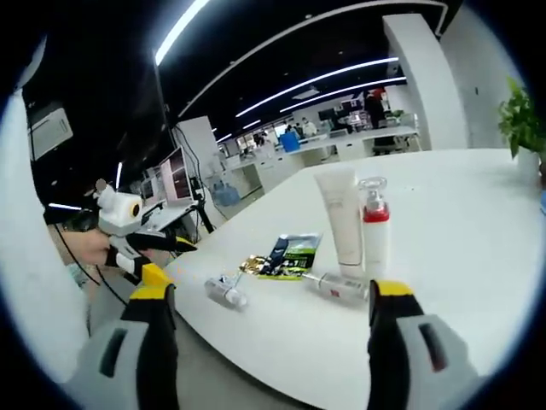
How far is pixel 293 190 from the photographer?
87.0 centimetres

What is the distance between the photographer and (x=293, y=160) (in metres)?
2.847

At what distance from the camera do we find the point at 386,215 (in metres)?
0.192

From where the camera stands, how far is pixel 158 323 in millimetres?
58

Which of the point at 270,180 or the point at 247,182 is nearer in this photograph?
the point at 270,180

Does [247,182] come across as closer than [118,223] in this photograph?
No

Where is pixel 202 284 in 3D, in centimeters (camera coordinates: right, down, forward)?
(-17.0, 20.0, 38.8)

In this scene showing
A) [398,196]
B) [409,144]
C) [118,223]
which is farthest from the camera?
[409,144]

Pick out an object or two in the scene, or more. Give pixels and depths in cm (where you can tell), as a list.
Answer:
- red-collared pump bottle (374, 229): 20.2 cm
- tall white tube (339, 218): 23.9 cm
- small clear bottle (337, 287)

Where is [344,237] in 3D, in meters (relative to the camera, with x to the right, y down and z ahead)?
(0.108, 0.049, 0.246)

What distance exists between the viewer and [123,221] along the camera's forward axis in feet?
0.663

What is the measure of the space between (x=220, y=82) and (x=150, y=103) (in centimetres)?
344.7

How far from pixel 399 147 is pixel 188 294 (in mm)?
3560

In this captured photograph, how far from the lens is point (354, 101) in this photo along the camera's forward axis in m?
3.943

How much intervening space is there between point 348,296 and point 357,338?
0.069m

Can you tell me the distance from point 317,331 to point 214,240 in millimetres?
501

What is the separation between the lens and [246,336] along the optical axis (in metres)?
0.225

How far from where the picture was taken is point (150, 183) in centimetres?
135.0
